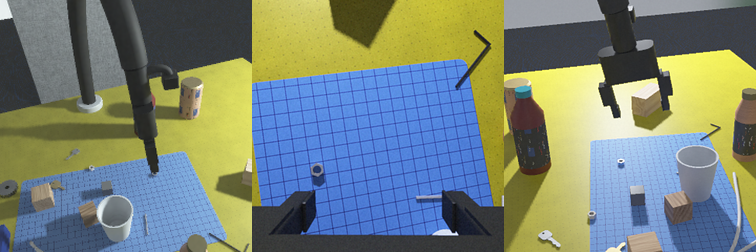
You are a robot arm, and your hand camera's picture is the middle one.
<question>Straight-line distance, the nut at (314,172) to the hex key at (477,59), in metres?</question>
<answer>0.238 metres.</answer>
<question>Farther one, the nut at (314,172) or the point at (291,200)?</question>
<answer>The nut at (314,172).</answer>
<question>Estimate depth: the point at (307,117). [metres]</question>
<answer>0.273 metres.</answer>
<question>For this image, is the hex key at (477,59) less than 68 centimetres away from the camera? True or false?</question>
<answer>True.</answer>
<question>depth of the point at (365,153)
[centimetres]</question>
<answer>28.1 centimetres.</answer>
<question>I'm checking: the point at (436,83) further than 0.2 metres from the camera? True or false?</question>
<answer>True.</answer>
